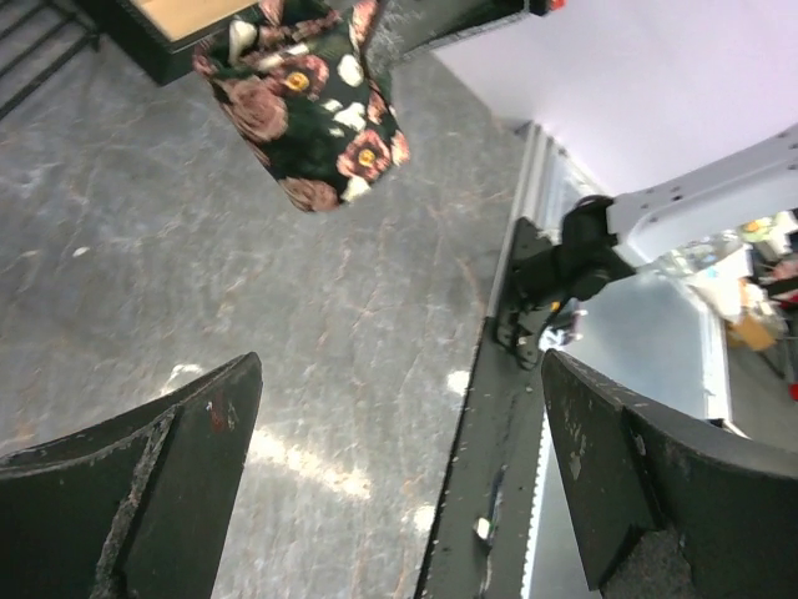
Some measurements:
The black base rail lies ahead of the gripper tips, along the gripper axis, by 26.7cm.
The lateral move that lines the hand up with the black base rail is 26.1cm to the left.
